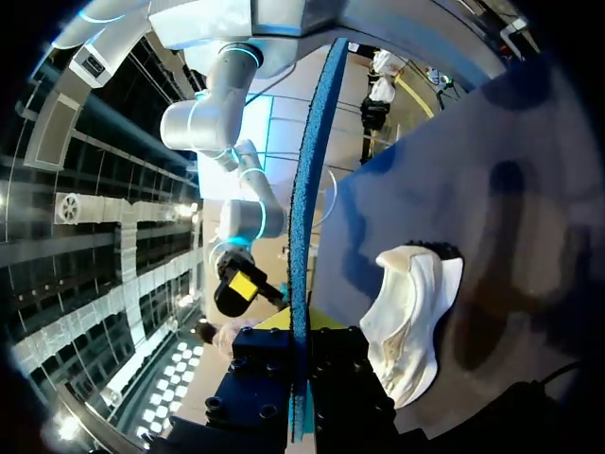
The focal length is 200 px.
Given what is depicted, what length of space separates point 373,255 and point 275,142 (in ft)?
6.522

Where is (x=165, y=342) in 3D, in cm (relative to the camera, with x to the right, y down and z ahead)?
(-440.5, 362.5, 466.3)

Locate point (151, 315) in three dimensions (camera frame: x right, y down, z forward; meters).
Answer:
(-4.297, 2.411, 4.194)

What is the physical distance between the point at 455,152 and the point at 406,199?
15.4 cm

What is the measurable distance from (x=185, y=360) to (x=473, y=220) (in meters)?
7.053

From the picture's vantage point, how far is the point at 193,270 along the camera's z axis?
19.334ft

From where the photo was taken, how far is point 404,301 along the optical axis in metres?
0.232

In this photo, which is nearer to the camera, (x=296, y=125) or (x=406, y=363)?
(x=406, y=363)

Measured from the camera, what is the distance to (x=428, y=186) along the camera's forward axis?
305mm

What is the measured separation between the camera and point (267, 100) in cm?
131.3

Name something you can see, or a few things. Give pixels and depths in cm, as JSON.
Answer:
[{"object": "insole", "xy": [304, 189], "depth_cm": 7.3}, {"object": "shoe", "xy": [406, 313], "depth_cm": 20.6}]

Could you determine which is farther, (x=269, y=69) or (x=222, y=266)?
(x=269, y=69)

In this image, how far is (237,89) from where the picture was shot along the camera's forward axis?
0.347 meters

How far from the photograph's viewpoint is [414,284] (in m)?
0.207

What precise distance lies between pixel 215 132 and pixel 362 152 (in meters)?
2.252

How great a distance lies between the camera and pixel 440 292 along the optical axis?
0.688 ft

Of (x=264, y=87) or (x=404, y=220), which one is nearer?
(x=404, y=220)

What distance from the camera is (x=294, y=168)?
218.0cm
